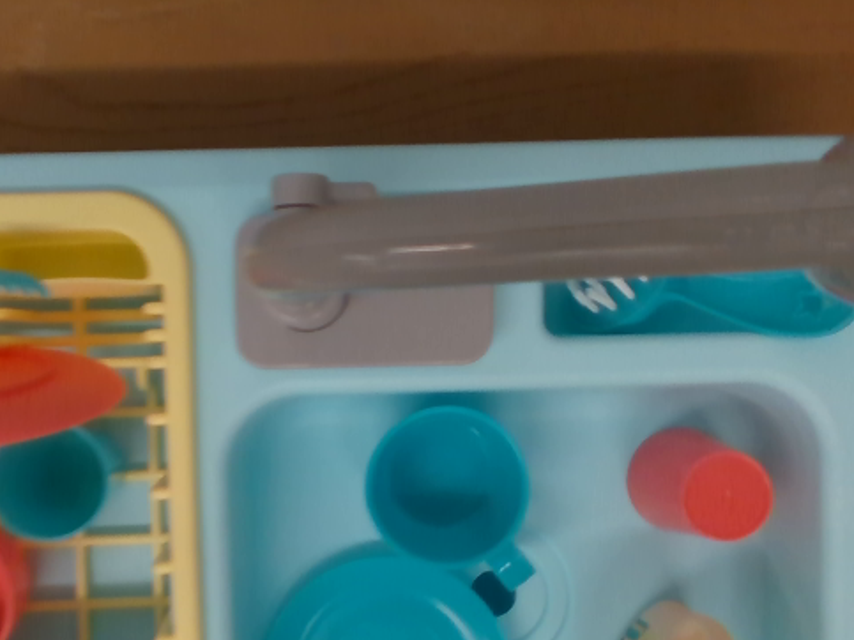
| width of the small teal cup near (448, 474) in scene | 57 mm |
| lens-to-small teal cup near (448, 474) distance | 420 mm |
